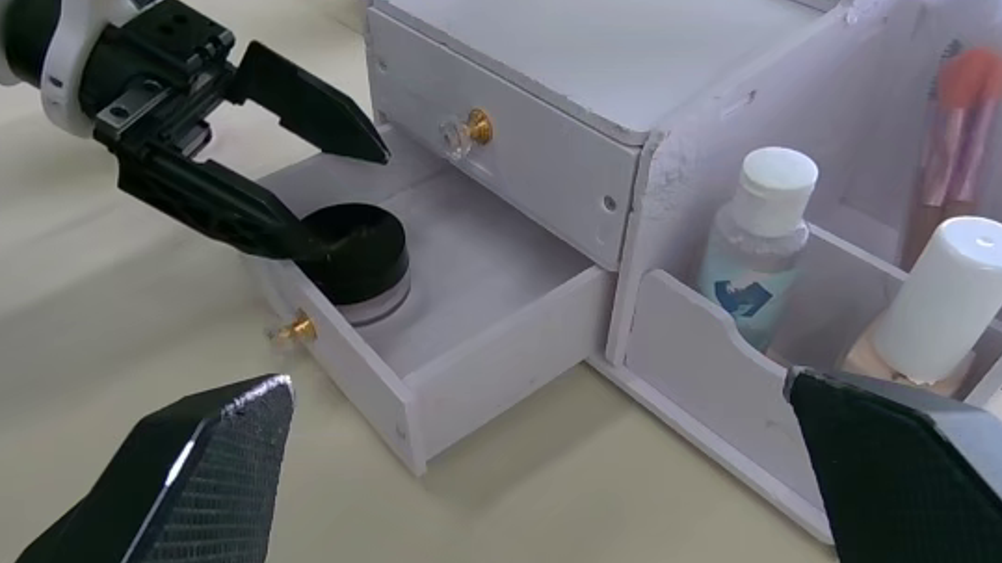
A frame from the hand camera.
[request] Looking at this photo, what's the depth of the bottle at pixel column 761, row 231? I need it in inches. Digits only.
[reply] 9.1
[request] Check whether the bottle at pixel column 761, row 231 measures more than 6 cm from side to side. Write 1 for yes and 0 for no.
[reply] 0
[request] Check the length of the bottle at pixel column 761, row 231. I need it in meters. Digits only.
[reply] 0.057
